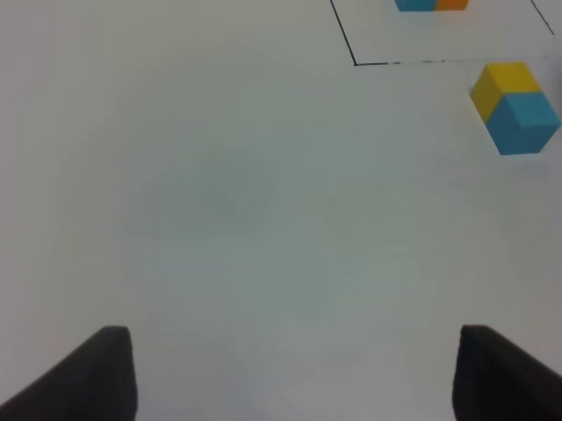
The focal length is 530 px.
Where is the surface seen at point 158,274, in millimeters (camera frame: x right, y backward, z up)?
(-88, -367, -42)

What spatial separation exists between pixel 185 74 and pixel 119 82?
2.30 inches

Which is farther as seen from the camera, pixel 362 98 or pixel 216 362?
pixel 362 98

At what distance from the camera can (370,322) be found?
36.7 centimetres

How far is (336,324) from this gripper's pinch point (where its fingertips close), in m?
0.245

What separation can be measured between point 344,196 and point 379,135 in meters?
0.080

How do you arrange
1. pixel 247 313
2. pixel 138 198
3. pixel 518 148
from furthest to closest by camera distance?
pixel 518 148
pixel 138 198
pixel 247 313

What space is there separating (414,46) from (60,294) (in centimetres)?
41.6

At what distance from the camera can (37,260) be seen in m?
0.362

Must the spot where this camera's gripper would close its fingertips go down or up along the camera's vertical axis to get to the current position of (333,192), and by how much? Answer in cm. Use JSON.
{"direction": "up", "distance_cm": 4.7}

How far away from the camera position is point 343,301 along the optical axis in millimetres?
374

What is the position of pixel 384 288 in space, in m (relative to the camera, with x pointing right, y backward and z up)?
(0.071, -0.384, -0.054)

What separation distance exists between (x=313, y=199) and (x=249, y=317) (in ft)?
0.375

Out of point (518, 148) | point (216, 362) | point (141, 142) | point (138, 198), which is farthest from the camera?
point (518, 148)

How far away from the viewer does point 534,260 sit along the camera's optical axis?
415mm

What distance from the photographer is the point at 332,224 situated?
0.411 m

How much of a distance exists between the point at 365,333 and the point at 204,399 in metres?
0.114

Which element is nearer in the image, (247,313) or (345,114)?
(247,313)

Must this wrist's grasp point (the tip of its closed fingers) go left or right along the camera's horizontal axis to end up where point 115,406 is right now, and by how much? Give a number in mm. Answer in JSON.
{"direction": "left", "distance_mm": 38}

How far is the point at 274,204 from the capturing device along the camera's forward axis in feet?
1.362

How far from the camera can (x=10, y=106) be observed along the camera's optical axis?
438 mm

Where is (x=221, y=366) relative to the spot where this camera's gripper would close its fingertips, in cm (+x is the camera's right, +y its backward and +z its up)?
(-4.4, -21.2, -6.6)

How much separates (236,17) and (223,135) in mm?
165

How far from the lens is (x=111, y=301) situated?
352 mm

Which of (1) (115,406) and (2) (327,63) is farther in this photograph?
(2) (327,63)

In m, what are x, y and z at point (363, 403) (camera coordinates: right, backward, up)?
(0.048, -0.334, -0.118)

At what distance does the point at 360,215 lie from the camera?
42.0 centimetres
